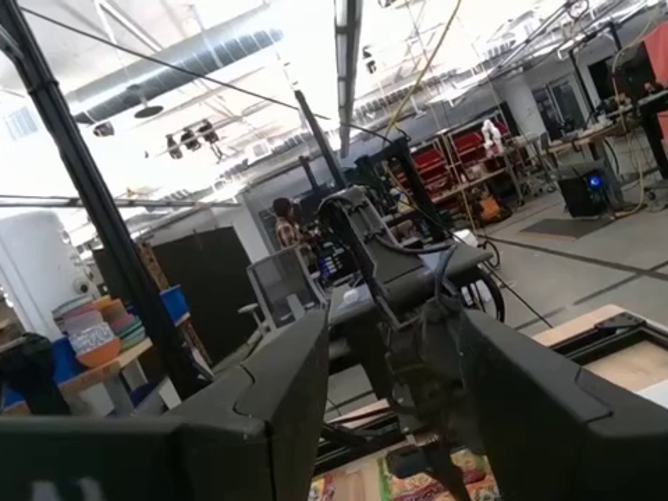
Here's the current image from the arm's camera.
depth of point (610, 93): 4.9 metres
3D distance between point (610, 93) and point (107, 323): 5.4 metres
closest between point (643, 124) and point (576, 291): point (576, 291)
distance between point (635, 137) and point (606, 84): 0.7 metres
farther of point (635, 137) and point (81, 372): point (635, 137)
